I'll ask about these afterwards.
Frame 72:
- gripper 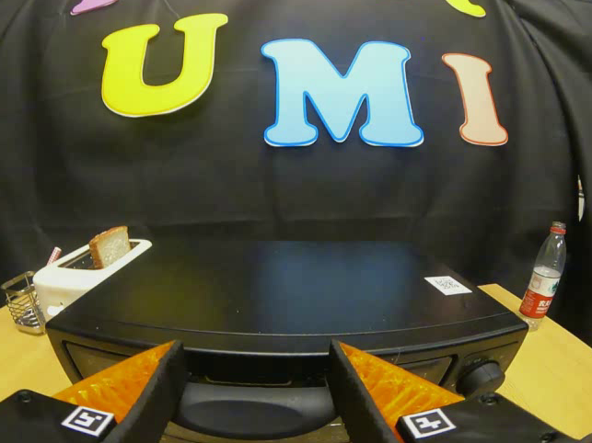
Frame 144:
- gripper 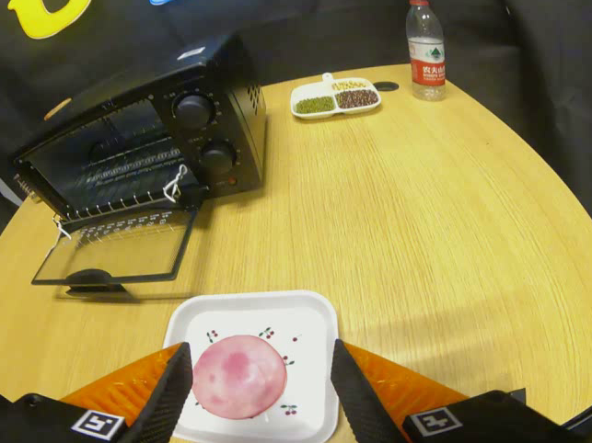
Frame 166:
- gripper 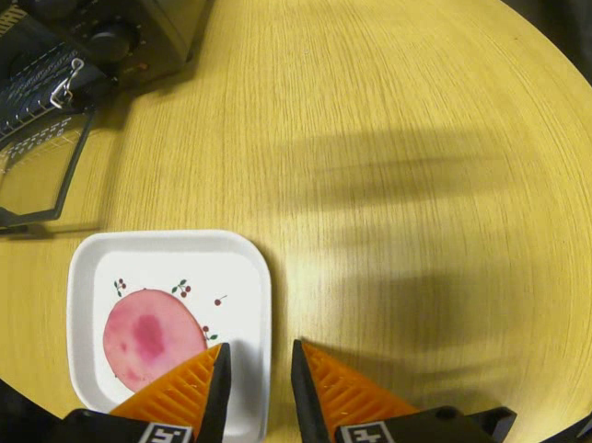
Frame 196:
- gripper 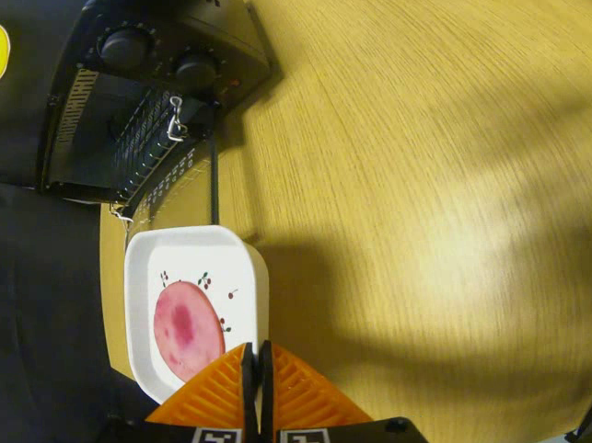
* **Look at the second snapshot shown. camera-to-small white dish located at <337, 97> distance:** 47.6 cm
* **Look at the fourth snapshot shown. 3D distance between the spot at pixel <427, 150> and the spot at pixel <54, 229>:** 121.3 cm
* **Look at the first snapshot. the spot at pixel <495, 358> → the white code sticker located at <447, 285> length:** 8.3 cm
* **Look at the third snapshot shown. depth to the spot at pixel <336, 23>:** 20.4 cm
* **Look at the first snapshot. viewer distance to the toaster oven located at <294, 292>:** 21.0 cm
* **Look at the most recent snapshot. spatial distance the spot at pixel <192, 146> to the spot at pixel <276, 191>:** 10.6 cm
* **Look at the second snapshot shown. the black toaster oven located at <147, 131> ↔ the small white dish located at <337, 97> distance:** 33.9 cm
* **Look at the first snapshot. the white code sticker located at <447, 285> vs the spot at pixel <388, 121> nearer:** the white code sticker located at <447, 285>
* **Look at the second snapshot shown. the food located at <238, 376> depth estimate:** 20.3 cm
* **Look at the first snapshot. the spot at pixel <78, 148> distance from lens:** 56.3 cm
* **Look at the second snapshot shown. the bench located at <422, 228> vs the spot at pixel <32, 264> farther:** the spot at pixel <32, 264>
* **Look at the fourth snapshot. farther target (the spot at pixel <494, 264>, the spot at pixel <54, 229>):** the spot at pixel <54, 229>
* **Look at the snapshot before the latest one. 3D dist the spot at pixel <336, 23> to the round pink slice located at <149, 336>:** 31.2 cm
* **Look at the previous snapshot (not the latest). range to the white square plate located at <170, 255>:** 17.9 cm
